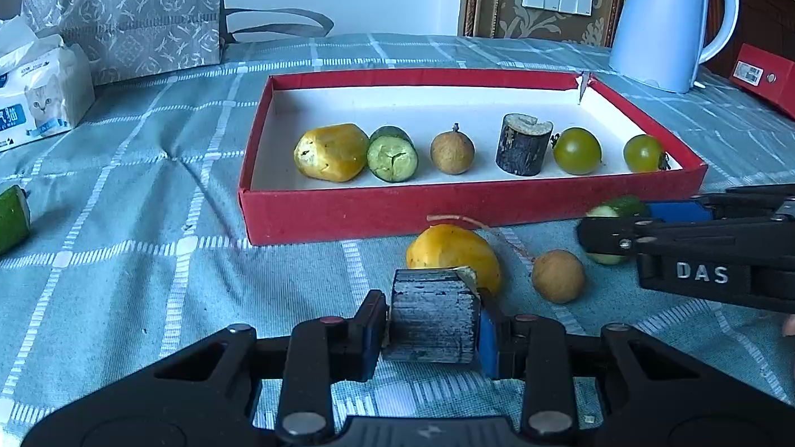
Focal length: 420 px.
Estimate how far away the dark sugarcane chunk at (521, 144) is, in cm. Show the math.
Physical size ≈ 3.4 cm
Edges: (499, 139), (546, 151)
Size in the image = √((546 − 499)² + (151 − 139)²) = 49 px
Distance = focal length × physical size ÷ size in the image = 420 × 3.4 ÷ 49 = 29.1 cm
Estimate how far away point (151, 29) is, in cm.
39.8
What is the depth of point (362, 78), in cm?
35.9
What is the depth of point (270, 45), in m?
0.546
